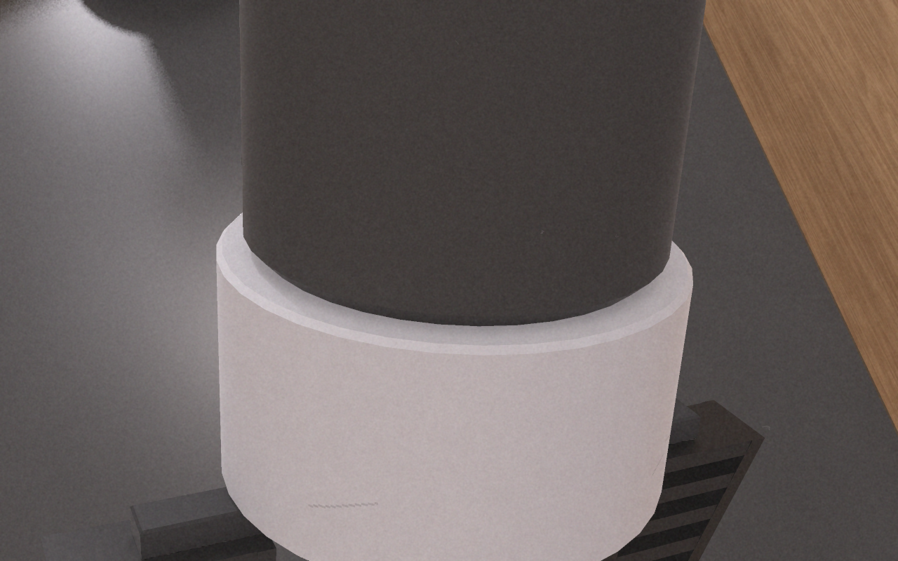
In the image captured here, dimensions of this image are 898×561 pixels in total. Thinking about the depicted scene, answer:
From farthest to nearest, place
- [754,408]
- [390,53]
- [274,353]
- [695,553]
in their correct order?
[754,408], [695,553], [274,353], [390,53]

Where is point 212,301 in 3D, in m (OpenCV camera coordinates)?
(-0.098, 0.009, 0.471)

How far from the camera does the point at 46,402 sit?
443mm

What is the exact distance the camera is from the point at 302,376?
6.79 inches

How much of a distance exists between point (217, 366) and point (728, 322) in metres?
0.21

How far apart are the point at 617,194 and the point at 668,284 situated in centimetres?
2.9

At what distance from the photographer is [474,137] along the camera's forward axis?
0.15 meters

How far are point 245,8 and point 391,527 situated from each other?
0.08 m

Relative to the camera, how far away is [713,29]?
45.23 inches

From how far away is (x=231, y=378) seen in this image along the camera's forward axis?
189 mm

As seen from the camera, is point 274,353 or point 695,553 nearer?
point 274,353

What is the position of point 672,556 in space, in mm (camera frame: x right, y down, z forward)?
(51, 62, 255)

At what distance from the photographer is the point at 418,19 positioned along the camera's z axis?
150mm

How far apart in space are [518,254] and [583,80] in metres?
0.03

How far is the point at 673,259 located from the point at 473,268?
2.04 inches

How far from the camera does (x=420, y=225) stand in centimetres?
16.1

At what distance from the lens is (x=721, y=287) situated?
0.48m

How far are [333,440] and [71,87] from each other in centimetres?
42.1

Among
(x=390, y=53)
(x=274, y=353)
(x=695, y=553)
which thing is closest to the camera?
(x=390, y=53)

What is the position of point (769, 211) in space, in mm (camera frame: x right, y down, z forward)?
(142, -31, 501)

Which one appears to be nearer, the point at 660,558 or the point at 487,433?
the point at 487,433

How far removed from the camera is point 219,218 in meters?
0.50
